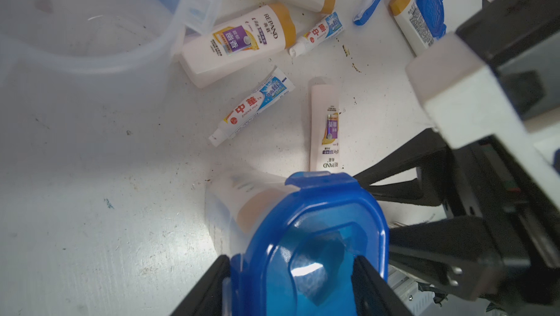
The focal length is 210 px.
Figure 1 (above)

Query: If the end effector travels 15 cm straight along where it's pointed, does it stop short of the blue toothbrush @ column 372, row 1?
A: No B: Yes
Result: B
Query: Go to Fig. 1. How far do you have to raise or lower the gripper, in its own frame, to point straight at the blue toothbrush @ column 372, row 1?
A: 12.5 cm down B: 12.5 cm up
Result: B
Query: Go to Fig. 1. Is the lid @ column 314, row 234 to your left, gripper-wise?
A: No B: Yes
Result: A
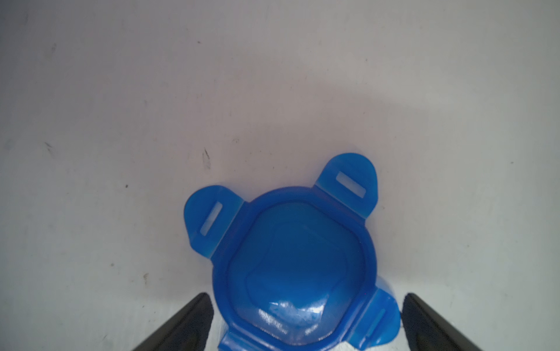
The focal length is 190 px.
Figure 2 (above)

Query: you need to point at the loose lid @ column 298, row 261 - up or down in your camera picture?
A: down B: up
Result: B
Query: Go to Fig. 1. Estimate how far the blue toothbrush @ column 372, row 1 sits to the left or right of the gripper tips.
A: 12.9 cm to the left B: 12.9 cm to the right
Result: B
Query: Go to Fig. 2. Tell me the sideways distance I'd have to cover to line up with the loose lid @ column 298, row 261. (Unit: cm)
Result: 0.1 cm to the right
